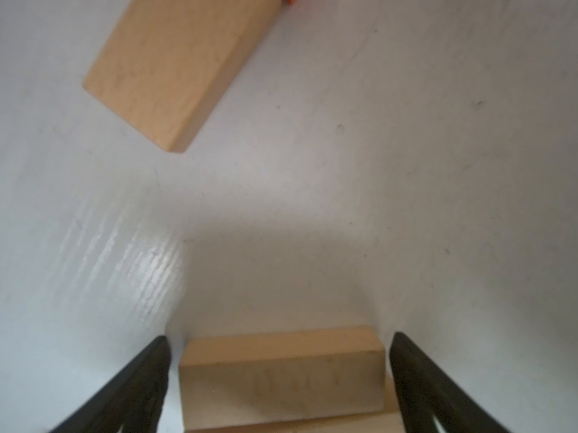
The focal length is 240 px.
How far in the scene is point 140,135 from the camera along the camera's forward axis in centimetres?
8.0

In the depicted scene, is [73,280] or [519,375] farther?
[519,375]

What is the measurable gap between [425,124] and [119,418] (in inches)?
5.32

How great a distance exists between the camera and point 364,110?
0.09 meters

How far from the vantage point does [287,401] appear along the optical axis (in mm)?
88

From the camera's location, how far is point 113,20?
7.4 cm

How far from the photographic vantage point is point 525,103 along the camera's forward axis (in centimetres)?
10.3

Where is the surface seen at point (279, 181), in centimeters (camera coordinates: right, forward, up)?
(-0.4, 9.1, 1.2)

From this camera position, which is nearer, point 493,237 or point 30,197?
point 30,197

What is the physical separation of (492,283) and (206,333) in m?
0.13

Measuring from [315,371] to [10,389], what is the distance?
0.386 ft

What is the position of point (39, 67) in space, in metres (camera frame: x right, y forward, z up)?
(-0.080, 0.071, 0.044)

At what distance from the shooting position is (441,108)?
0.10m

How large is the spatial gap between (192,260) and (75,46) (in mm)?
76

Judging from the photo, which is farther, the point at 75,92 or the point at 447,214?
the point at 447,214

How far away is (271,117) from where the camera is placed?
0.284ft

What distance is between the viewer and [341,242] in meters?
0.10

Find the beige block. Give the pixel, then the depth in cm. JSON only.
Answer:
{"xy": [280, 378], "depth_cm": 8.6}
